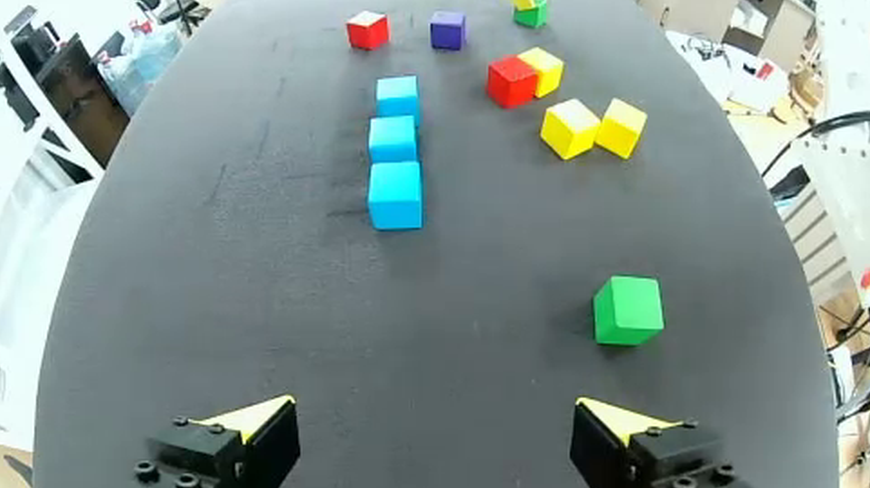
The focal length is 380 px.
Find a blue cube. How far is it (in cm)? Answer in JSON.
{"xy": [393, 183], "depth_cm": 22.3}
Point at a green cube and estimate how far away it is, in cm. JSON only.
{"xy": [626, 306], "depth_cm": 18.4}
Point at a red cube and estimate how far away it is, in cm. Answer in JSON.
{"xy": [510, 76], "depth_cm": 27.3}
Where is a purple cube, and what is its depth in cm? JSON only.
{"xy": [445, 22], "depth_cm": 31.5}
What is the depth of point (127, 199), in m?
0.27
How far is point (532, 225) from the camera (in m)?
0.24
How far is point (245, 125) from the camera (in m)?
0.30
